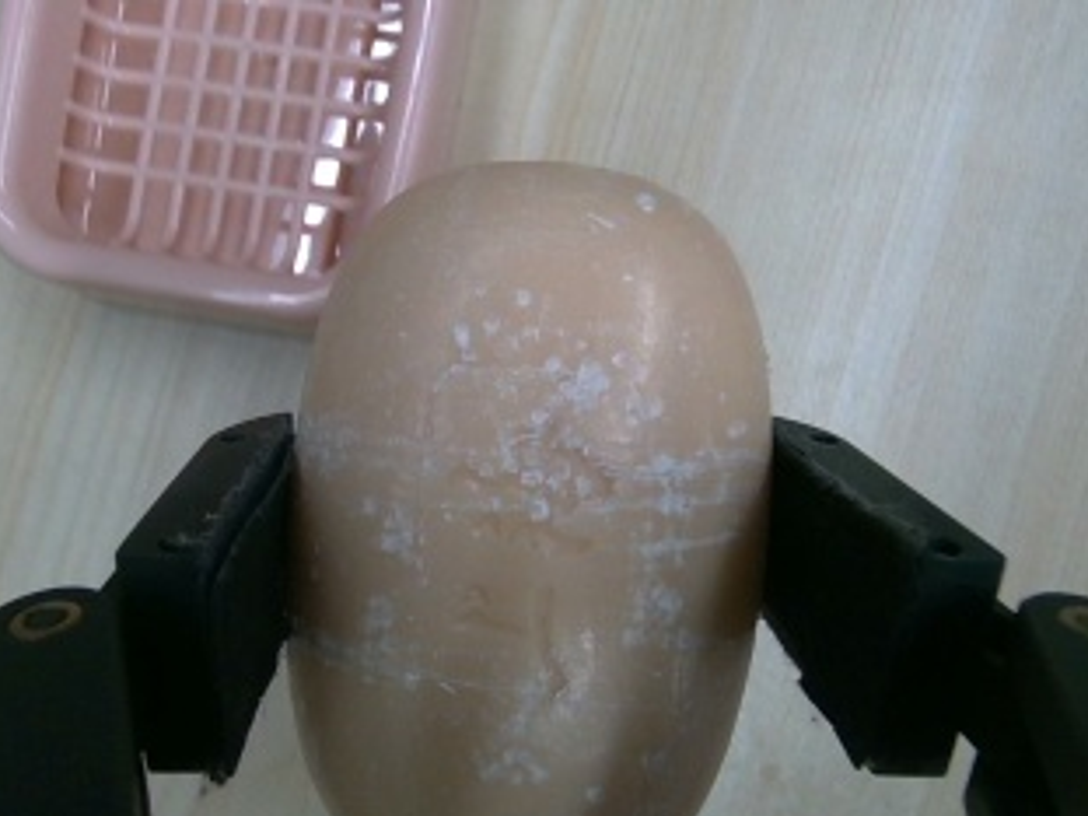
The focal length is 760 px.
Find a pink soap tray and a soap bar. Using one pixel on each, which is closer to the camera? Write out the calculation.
Pink soap tray: at (211, 127), depth ≈ 15.6 cm
Soap bar: at (537, 411), depth ≈ 7.3 cm
Comparison: 7.3 < 15.6
Closer: soap bar
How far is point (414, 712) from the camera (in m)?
0.07
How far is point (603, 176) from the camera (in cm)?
8.4
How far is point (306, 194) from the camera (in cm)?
14.8
